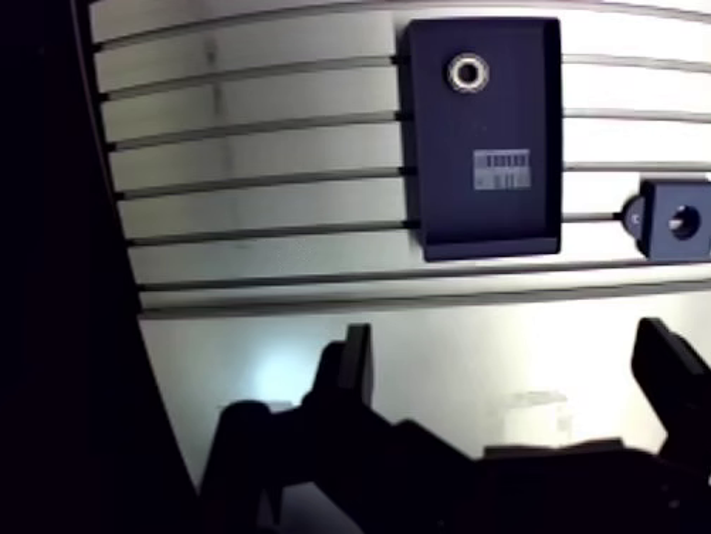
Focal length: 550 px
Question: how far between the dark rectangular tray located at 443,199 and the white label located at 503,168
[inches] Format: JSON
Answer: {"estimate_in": 2.4}

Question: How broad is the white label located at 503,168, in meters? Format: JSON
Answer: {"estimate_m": 0.036}

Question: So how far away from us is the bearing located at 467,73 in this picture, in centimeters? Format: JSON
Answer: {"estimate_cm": 43.8}

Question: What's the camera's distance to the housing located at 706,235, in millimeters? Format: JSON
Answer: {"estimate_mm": 482}

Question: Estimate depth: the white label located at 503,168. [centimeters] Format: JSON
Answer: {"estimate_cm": 47.4}

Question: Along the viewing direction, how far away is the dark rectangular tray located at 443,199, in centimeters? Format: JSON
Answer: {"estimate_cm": 48.4}

